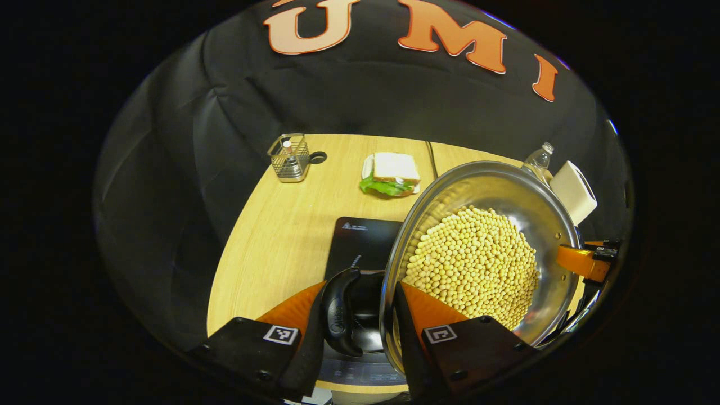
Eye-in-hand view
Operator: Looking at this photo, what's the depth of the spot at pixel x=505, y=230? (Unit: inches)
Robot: 6.6 in
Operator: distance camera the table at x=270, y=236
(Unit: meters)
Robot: 0.284 m
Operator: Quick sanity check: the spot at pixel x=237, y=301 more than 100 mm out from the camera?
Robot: Yes
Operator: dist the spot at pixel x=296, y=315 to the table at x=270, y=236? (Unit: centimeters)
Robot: 23.6 cm
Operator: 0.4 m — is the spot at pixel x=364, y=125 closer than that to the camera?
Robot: No
